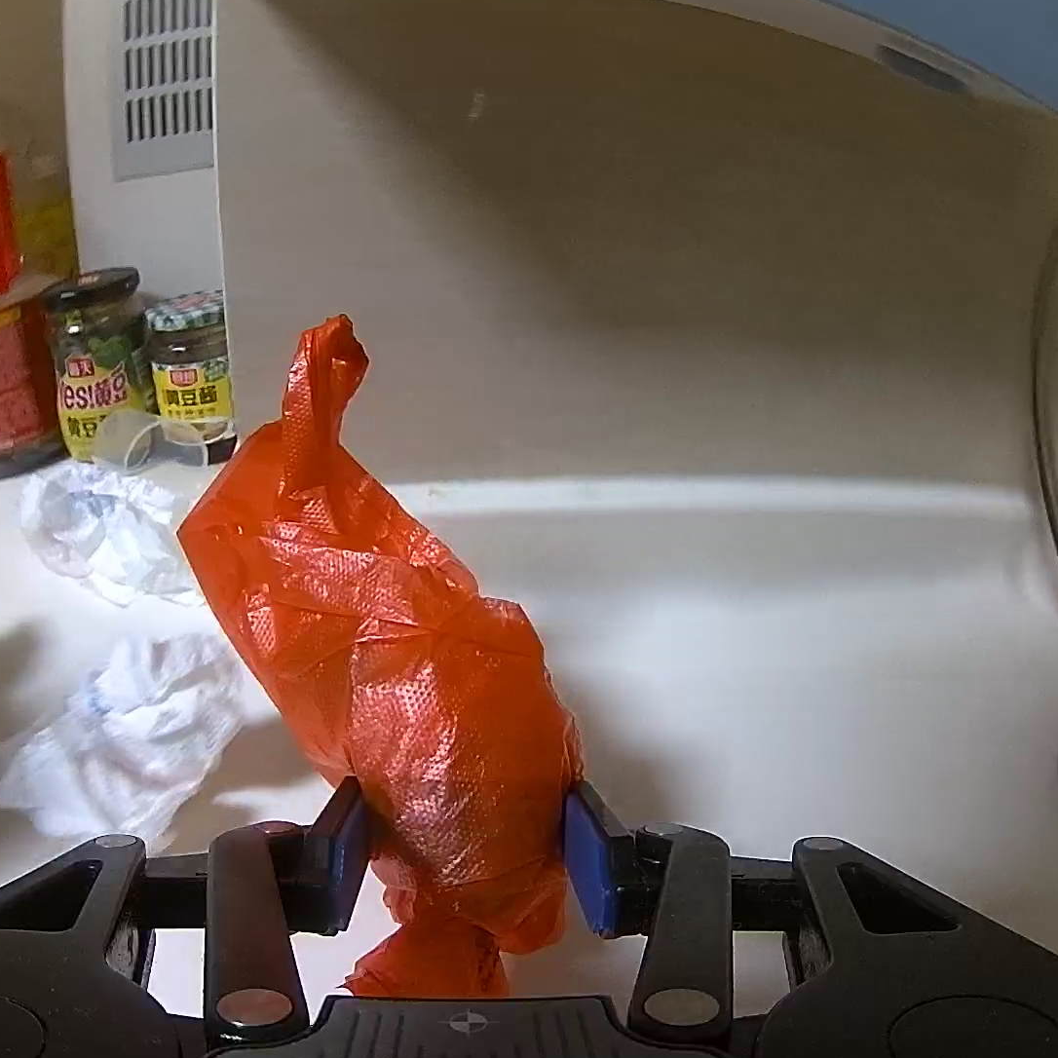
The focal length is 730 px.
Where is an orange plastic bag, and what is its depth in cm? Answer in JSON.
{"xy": [406, 680], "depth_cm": 13.6}
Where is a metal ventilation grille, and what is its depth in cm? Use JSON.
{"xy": [163, 104], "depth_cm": 34.8}
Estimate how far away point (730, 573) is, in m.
0.325
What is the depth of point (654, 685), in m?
0.289
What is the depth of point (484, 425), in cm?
28.0
